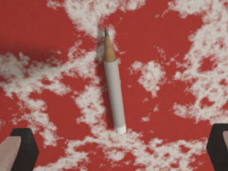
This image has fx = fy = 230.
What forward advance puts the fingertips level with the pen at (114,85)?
7.9 centimetres
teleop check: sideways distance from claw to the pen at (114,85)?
0.6 centimetres left
